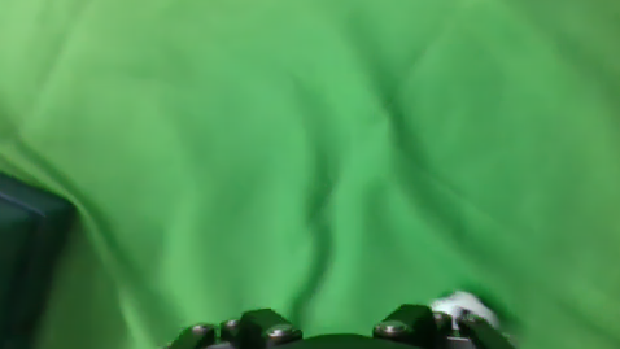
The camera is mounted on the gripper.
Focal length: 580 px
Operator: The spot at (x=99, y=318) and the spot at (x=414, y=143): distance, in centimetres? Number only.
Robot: 21.4
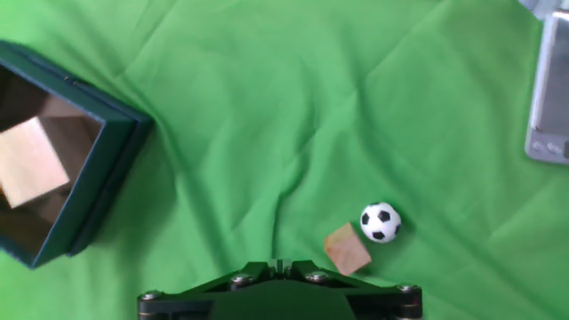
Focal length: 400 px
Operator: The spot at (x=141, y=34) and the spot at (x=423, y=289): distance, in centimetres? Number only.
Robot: 35.7
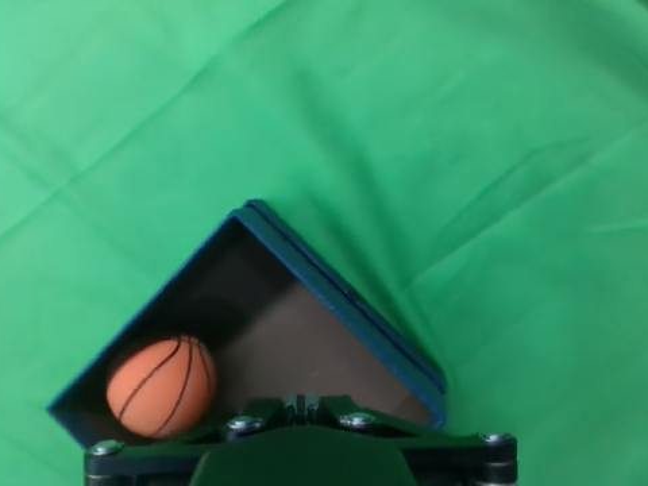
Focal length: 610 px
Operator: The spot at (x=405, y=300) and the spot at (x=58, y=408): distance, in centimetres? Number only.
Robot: 20.4
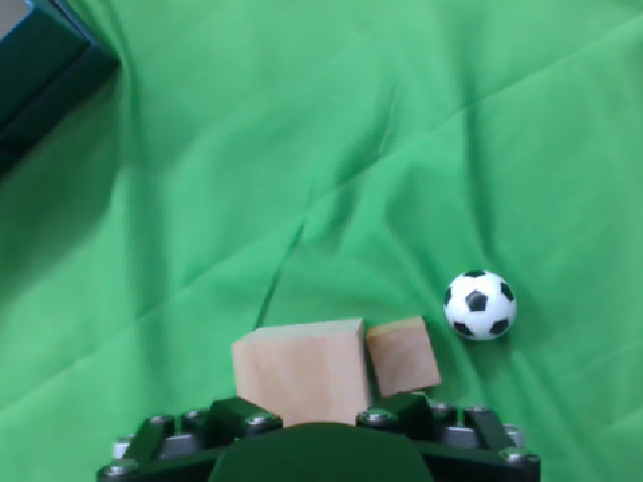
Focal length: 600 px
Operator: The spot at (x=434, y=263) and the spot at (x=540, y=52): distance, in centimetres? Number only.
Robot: 12.6
